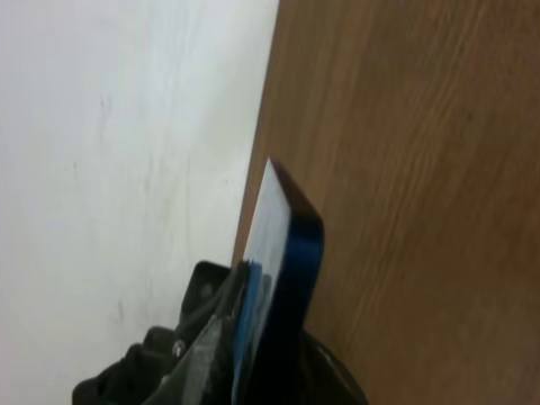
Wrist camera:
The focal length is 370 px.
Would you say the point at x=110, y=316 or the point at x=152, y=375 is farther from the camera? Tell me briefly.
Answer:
It would be the point at x=110, y=316.
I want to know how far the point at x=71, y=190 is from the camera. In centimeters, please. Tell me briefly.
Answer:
The point at x=71, y=190 sits about 39.1 centimeters away.
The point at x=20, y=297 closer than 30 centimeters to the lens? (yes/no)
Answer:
no
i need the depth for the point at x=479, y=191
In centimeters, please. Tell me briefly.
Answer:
29.2 centimeters from the camera.
